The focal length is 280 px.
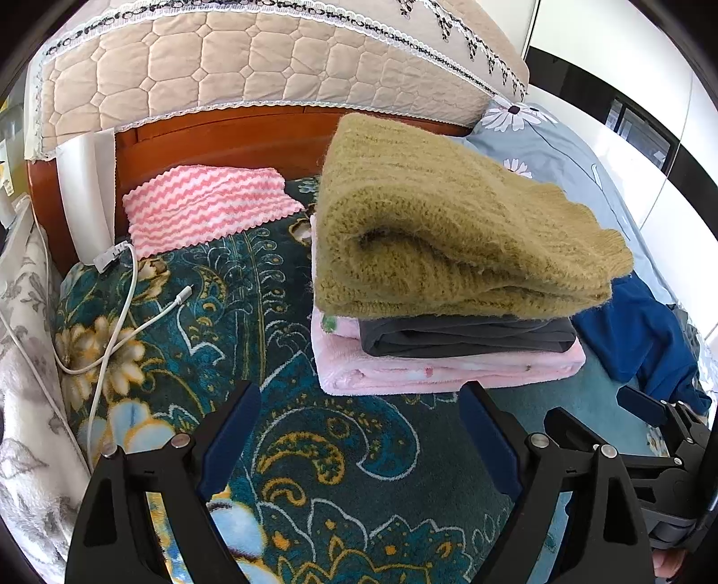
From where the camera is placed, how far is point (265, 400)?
17.4cm

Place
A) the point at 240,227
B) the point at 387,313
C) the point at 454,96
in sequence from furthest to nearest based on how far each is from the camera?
the point at 454,96 > the point at 240,227 > the point at 387,313

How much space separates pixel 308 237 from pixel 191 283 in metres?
0.144

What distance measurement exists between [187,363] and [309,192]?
0.310 m

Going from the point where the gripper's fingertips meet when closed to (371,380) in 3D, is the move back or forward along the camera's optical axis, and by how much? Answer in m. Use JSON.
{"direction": "forward", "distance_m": 0.058}

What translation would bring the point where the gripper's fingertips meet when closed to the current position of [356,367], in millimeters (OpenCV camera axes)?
(0, 4, 47)

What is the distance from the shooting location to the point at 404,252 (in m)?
0.094

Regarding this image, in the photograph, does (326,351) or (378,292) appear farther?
(326,351)

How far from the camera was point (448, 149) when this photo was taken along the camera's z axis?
18.1 cm

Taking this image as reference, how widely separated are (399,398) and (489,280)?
12.8 centimetres

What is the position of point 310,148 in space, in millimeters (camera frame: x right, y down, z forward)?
(-80, -266, 402)

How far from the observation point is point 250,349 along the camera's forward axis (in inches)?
7.65

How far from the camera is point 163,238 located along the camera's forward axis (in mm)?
241

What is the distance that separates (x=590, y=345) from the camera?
0.303m

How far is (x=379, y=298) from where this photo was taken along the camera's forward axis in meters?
0.104

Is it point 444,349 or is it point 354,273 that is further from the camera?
point 444,349

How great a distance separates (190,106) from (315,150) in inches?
9.37

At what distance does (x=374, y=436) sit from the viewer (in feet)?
0.587

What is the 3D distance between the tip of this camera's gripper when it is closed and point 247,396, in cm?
5.4

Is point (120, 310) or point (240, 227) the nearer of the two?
point (120, 310)

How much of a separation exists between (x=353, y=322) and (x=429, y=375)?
0.073 m

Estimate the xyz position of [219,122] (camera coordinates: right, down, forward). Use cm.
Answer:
(-17.8, -23.8, 26.2)

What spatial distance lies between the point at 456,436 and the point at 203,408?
18.8cm

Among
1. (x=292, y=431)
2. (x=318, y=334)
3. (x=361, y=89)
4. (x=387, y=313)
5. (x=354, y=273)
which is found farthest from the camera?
(x=361, y=89)

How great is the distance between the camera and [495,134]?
0.583m

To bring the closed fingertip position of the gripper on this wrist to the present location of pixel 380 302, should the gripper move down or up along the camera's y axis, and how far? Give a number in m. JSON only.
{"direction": "up", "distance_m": 0.037}

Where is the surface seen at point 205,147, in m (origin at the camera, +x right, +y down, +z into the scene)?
(-0.200, -0.211, 0.276)
